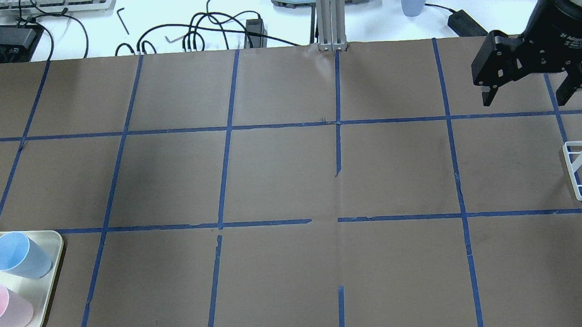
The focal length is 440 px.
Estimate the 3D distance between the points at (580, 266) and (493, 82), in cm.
48.3
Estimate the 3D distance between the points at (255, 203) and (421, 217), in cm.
33.8
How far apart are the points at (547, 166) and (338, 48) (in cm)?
54.4
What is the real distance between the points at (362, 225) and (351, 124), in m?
0.25
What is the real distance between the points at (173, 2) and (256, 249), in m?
0.88
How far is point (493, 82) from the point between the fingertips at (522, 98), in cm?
7.1
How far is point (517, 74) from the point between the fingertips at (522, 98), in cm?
7.8
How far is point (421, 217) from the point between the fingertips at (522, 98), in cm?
35.4
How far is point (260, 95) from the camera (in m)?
1.03
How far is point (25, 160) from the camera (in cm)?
98.7
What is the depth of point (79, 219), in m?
0.92
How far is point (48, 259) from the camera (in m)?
0.86
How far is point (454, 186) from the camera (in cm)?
90.2
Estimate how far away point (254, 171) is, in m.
0.94
